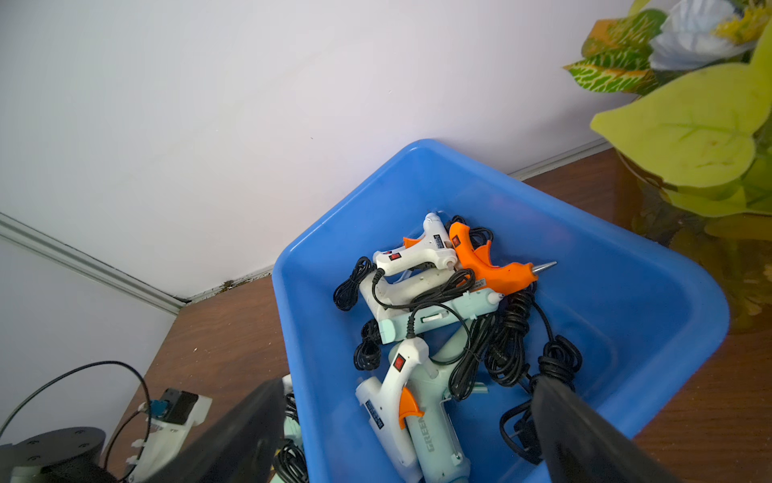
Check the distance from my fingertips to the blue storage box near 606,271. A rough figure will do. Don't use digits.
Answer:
Twenty-three centimetres.
